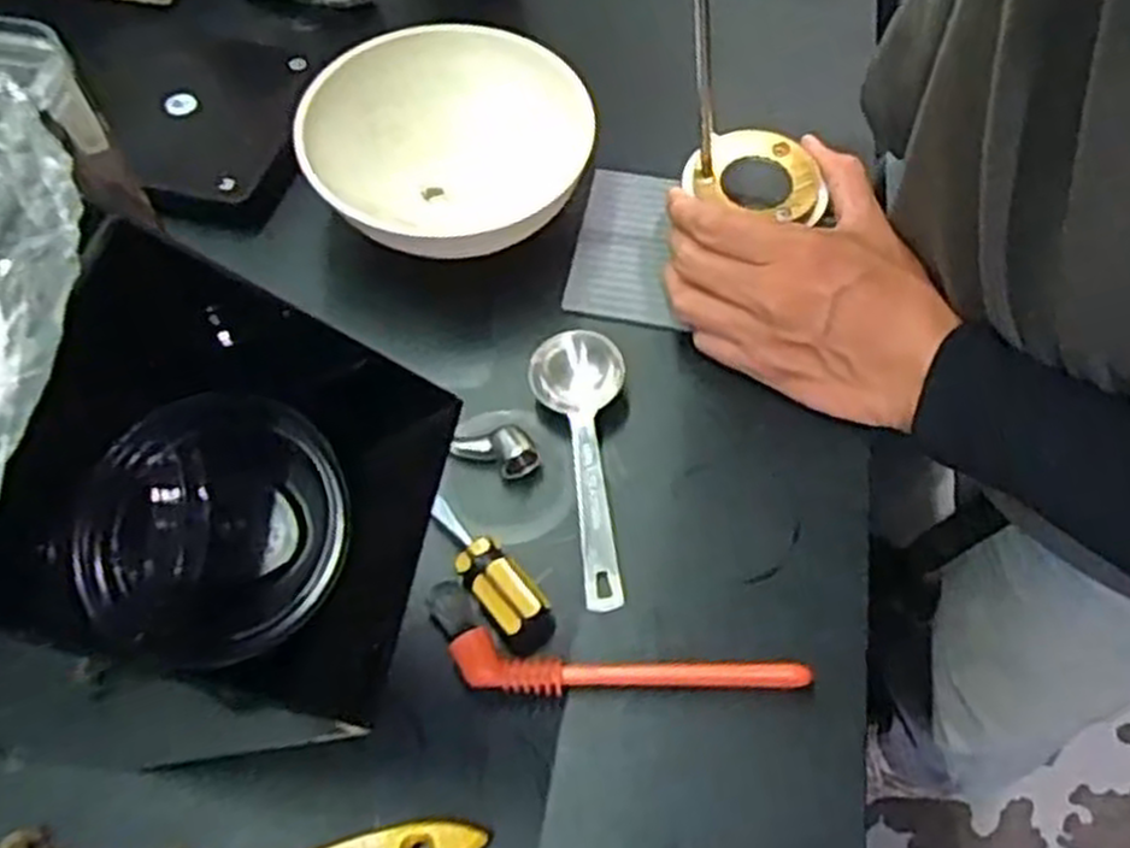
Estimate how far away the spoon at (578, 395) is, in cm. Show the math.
Opposite edges: (589, 329), (589, 611)
Real span across the view ≈ 12.9 cm
Apparent span = 611 - 329 = 282 px
Focal length ≈ 950 px
Distance from the camera = focal length · real span / apparent span = 950 · 12.9 / 282 = 43.5 cm
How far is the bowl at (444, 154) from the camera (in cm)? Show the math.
Opposite edges: (291, 137), (597, 137)
Real span across the view ≈ 16.0 cm
Apparent span = 597 - 291 = 306 px
Distance from the camera = focal length · real span / apparent span = 950 · 16.0 / 306 = 49.7 cm
